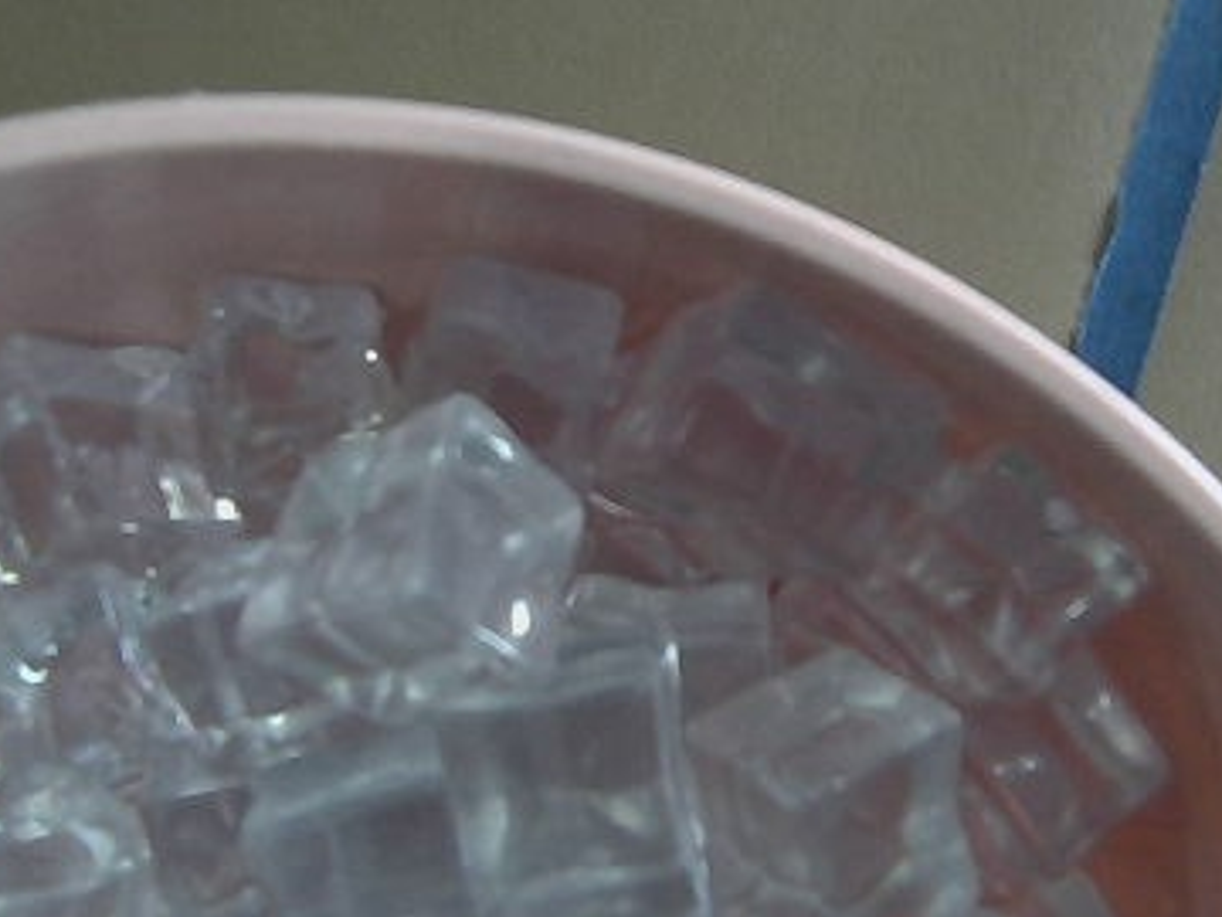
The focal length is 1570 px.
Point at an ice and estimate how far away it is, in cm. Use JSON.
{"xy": [293, 375], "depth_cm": 16.9}
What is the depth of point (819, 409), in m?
0.15
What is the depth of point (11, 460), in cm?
16.8
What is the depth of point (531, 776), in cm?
15.4
